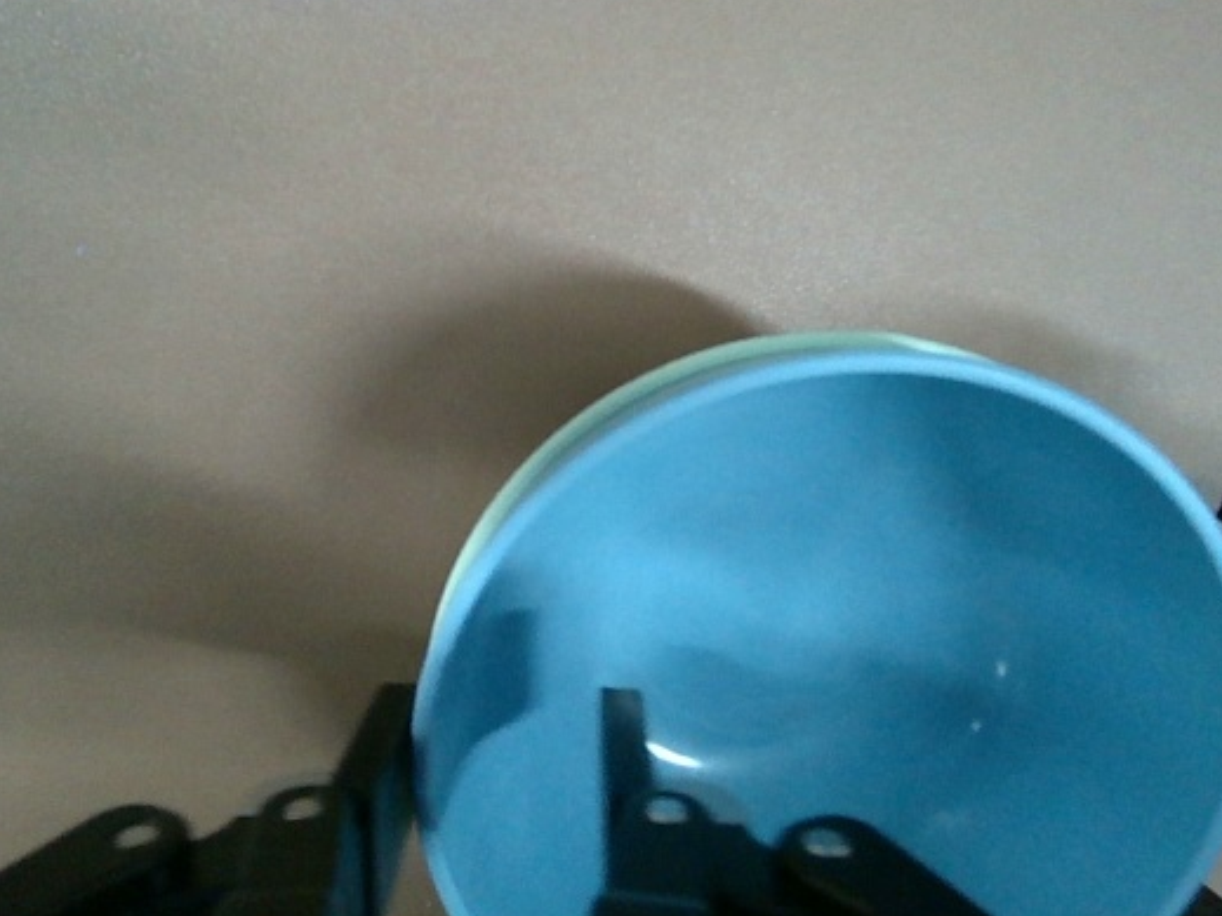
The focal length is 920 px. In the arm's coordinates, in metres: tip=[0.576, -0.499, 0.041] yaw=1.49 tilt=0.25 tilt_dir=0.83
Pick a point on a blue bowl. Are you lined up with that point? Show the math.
Blue bowl: at (862, 629)
Going straight down, the gripper lands at: (505, 758)
Offset right in the picture ~ 0.082 m
Offset up in the picture ~ 0.008 m
Picture right, in the arm's axes = (cos(yaw), sin(yaw)) = (cos(1.49), sin(1.49)) = (0.081, 0.997)
Picture up, in the arm's axes = (-sin(yaw), cos(yaw)) = (-0.997, 0.081)
Move = offset right * picture right + offset up * picture up = 0.082 * (0.081, 0.997) + 0.008 * (-0.997, 0.081) = (-0.001, 0.082) m
Goal = tip + move = (0.576, -0.499) + (-0.001, 0.082) = (0.575, -0.417) m
Length of the move = sqrt((-0.001)**2 + 0.082**2) = 0.082 m
Lined up (within 0.02 m)? 0.082 >= 0.02, so no
